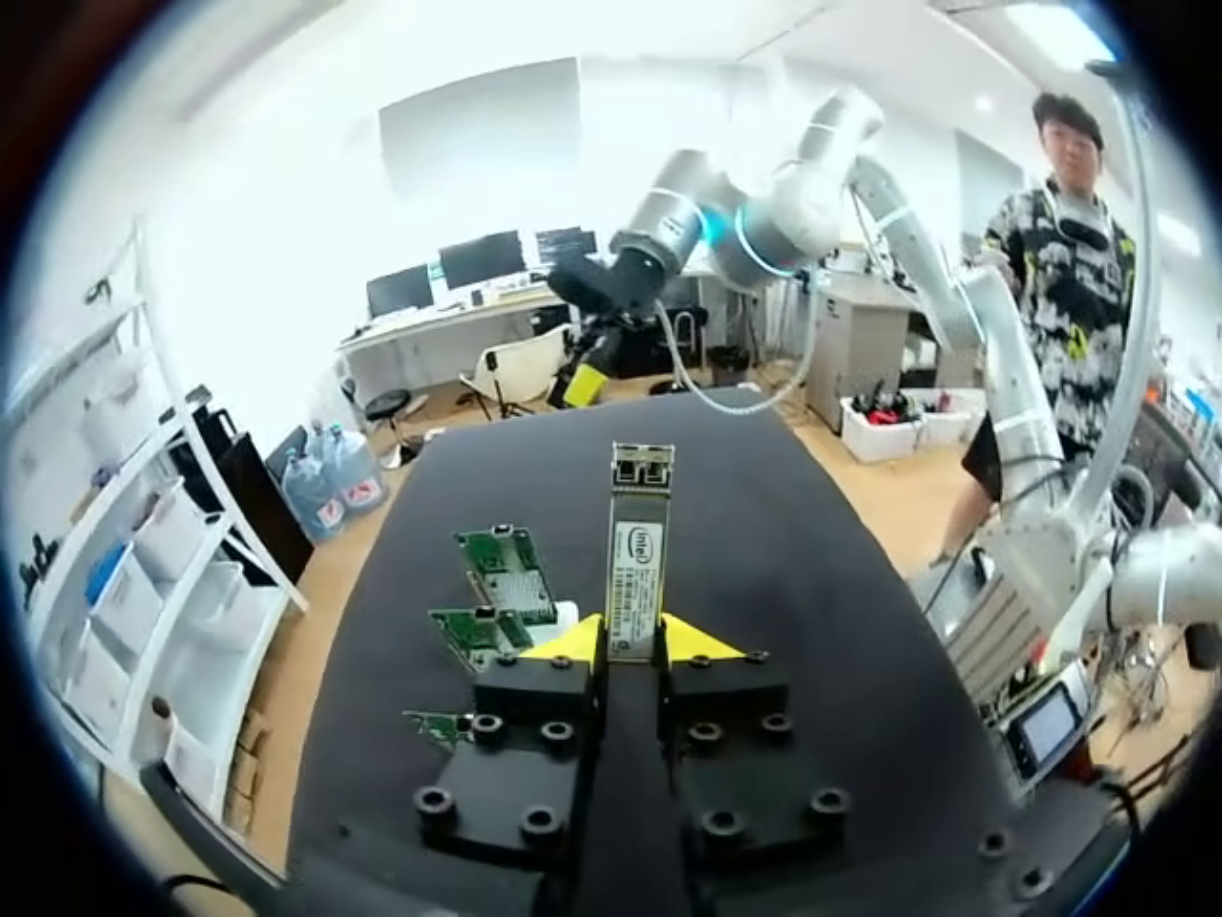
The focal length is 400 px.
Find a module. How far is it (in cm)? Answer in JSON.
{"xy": [503, 562], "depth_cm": 30.8}
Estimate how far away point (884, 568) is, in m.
0.391
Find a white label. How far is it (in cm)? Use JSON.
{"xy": [634, 602], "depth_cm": 12.3}
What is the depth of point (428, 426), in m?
2.511
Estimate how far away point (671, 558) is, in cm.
45.5
